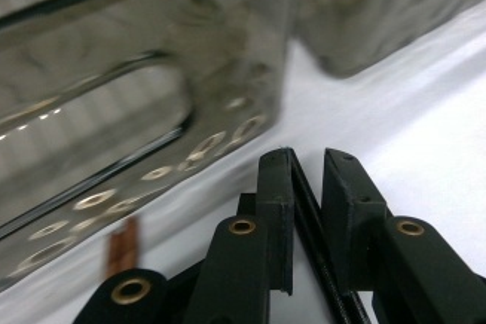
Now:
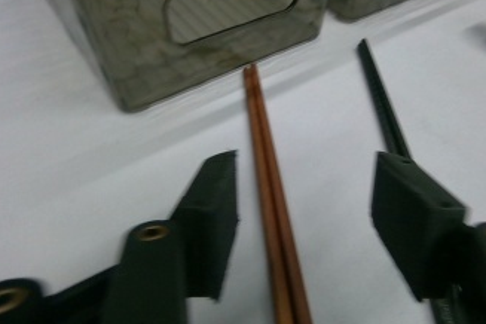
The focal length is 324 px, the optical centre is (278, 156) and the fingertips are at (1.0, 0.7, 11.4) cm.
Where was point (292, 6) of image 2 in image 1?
[186, 126]
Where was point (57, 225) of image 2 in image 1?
out of view
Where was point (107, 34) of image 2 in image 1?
out of view
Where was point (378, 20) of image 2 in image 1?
[402, 65]
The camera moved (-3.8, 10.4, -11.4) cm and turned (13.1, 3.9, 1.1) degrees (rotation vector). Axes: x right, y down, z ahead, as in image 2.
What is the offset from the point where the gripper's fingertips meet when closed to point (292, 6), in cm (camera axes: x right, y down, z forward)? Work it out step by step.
In image 1: (186, 126)
Lens distortion: small
Corrected for the turn = (186, 126) rotated by (-13.1, -3.9, -1.1) degrees = (161, 203)
Parallax in y = 203 - 6 = 197 px
Pixels from centre = 203 - 156 = 47 px
Depth = (focal length * move down - pixels from centre * move ahead) / parallax = (324 * 10.4 - 47 * (-11.4)) / 197 = (3369.6 - (-535.8)) / 197 = 3905.4 / 197 = 19.8 cm
Right of the camera = (x - centre x) * depth / focal length = (292 - 278) * 19.8 / 324 = 0.9 cm
Down from the camera = (y - centre y) * depth / focal length = (6 - 156) * 19.8 / 324 = -9.2 cm
From the fingertips = (right, down, depth) - fingertips = (0.9, -9.2, 19.8) - (1.0, 0.7, 11.4) = (-0.1, -9.9, 8.4) cm
If I closed now, would that point be between the fingertips? no
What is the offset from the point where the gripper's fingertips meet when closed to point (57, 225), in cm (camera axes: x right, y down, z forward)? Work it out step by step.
In image 1: out of view, so can't triangulate
Depth by eye: about 14.2 cm
Right of the camera = (x - centre x) * depth / focal length = (57 - 278) * 14.2 / 324 = -9.7 cm
Down from the camera = (y - centre y) * depth / focal length = (225 - 156) * 14.2 / 324 = 3.0 cm
From the fingertips = (right, down, depth) - fingertips = (-9.7, 3.0, 14.2) - (1.0, 0.7, 11.4) = (-10.7, 2.3, 2.8) cm
If I closed now, would that point be between the fingertips? no
